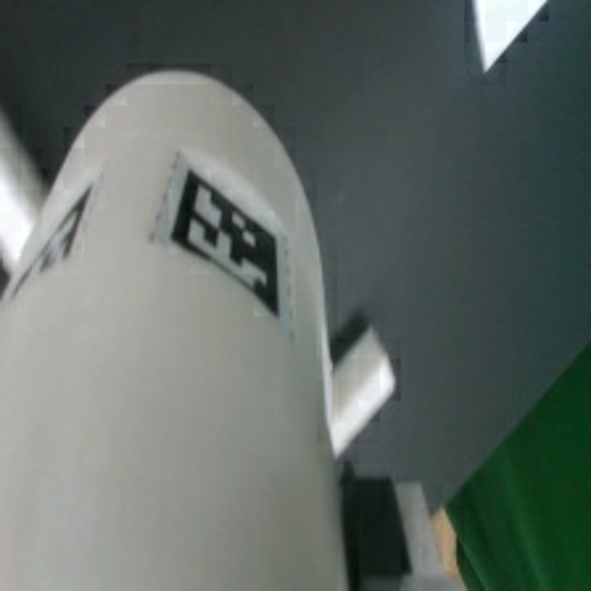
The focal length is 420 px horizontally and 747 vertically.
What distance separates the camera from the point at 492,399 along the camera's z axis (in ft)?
1.473

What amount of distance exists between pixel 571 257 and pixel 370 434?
0.234m

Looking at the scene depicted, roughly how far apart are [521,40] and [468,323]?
0.490 feet

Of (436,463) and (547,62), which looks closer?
(547,62)

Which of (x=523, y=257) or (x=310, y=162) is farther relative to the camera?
(x=523, y=257)

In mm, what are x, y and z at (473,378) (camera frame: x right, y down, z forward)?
(179, 51, 431)

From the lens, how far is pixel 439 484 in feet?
1.502

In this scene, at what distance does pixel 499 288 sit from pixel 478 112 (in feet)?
0.370

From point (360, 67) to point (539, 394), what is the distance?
0.321m

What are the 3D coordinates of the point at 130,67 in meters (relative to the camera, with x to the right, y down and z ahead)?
(-0.105, -0.078, 0.261)

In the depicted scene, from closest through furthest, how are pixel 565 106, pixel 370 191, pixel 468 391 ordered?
pixel 370 191, pixel 565 106, pixel 468 391

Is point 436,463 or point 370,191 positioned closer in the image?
point 370,191

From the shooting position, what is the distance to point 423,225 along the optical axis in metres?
0.362

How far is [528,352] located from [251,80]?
34.3cm

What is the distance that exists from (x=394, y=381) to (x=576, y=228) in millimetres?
209

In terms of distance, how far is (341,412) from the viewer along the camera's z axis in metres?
0.349

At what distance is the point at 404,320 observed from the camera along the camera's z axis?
38.3cm

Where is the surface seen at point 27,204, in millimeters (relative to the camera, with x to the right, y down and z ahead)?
(-156, -28, 240)

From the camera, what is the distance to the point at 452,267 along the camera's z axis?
1.263ft

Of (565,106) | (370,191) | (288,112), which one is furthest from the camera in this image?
(565,106)

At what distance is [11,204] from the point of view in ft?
0.767

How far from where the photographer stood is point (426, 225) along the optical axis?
1.191 feet

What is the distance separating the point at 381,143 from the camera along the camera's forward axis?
32.9 centimetres
